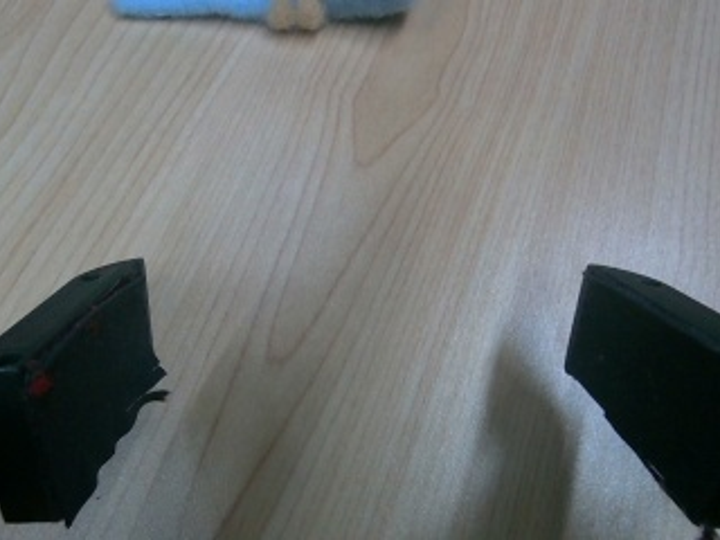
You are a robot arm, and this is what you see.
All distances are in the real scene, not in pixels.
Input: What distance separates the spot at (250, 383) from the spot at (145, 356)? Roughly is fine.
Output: Around 3cm.
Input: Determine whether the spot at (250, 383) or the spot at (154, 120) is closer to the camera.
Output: The spot at (250, 383), it seems.
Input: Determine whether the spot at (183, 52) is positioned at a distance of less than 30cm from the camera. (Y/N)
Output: Y
